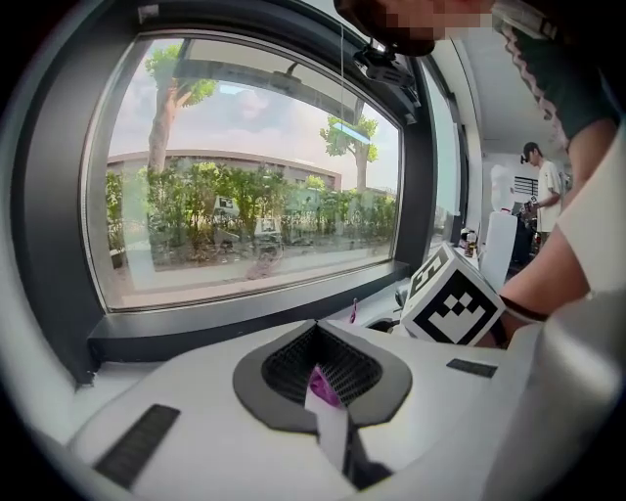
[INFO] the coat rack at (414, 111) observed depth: No coat rack visible.
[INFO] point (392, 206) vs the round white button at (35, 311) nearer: Not in frame.
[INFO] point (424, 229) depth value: 463 millimeters.
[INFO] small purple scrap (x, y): (323, 387)
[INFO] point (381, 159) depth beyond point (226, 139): 235 millimeters.
